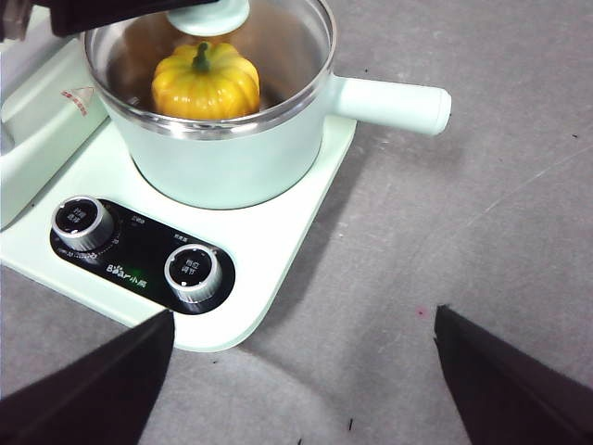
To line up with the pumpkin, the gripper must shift left.
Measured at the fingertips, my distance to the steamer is 15.7cm.
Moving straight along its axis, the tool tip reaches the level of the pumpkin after 21.3cm.
